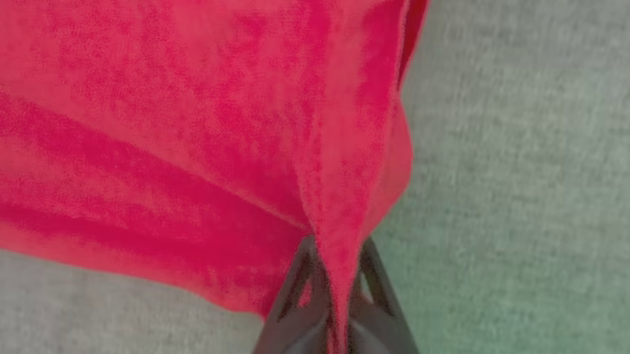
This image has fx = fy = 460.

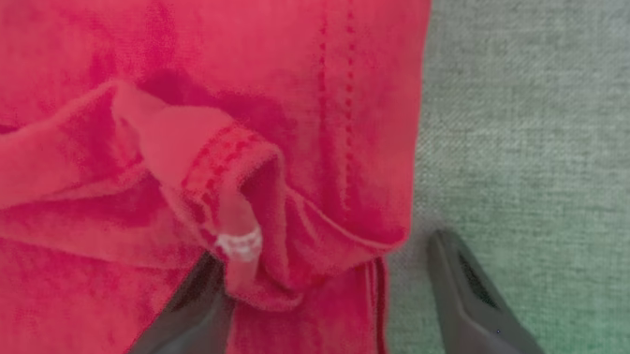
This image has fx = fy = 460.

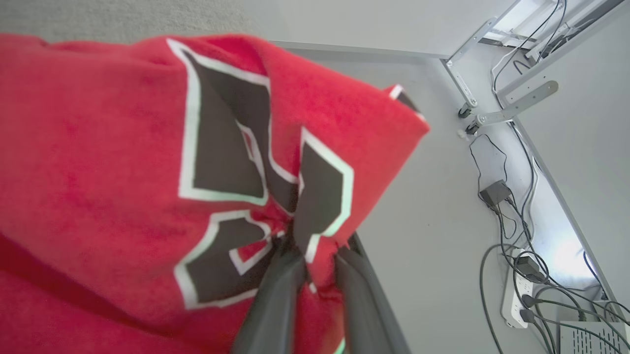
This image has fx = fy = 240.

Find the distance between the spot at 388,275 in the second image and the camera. 0.097 m.
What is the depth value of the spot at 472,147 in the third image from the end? 0.098 m.
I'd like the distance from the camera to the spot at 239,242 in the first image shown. 0.101 m.
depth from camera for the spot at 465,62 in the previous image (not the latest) 0.093 m.
